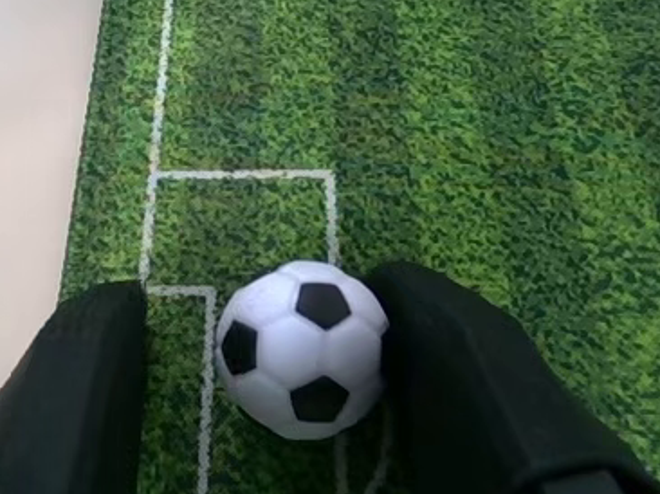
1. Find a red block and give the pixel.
No red block in this image.
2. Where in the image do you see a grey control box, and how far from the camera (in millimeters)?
No grey control box in view.
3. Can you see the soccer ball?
Yes.
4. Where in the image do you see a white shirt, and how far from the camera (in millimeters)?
Not in the image.
